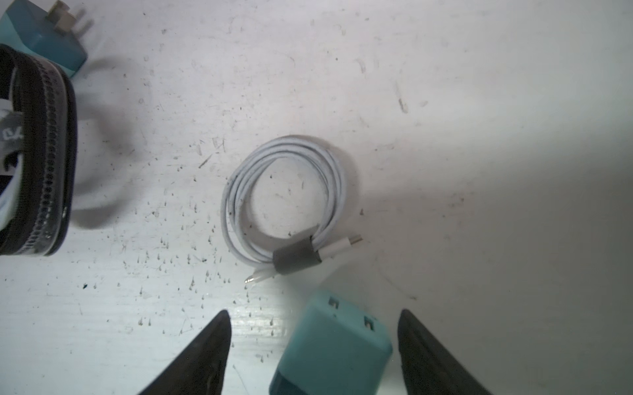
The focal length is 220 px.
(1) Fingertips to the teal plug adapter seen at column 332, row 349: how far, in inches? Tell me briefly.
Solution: About 0.5 inches straight-line.
